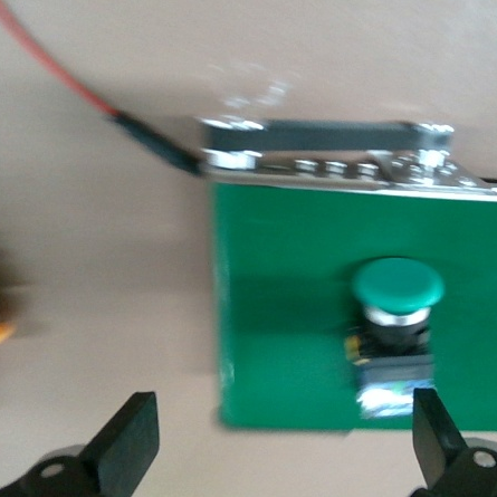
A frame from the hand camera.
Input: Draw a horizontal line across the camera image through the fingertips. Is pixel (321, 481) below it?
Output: Yes.
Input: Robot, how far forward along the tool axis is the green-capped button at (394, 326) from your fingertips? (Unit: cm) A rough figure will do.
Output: Depth-wise, along the approach, the green-capped button at (394, 326) lies in front of the fingers by 5 centimetres.
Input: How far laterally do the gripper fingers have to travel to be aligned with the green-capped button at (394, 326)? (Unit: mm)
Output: Laterally, the green-capped button at (394, 326) lies away from the gripper tips by 49 millimetres right.
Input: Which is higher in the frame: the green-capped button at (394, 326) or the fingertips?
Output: The green-capped button at (394, 326) is higher in the frame.
